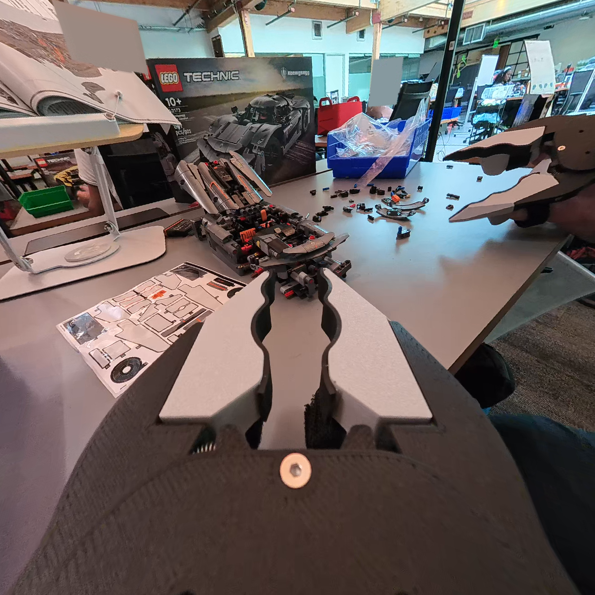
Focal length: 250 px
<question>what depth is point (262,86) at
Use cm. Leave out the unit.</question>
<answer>57.9</answer>
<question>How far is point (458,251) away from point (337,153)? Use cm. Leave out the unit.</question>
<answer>49.1</answer>
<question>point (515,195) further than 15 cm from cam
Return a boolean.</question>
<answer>True</answer>
